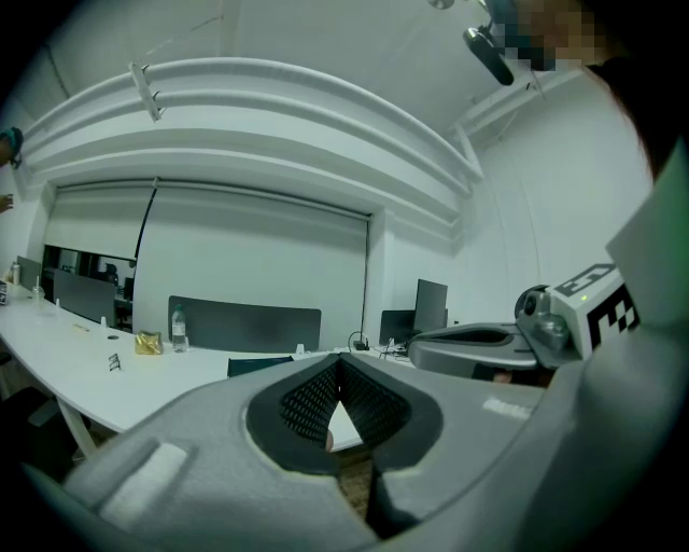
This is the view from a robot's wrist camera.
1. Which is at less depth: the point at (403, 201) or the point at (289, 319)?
The closer one is the point at (289, 319).
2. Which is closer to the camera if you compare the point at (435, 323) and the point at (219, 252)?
Closer: the point at (219, 252)
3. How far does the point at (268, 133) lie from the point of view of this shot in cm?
The depth is 81.5 centimeters.
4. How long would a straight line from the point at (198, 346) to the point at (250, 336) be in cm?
approx 29.0 centimeters
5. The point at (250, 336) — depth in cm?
I'd say 74.4 centimeters.
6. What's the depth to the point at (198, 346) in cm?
I'd say 63.2 centimeters.
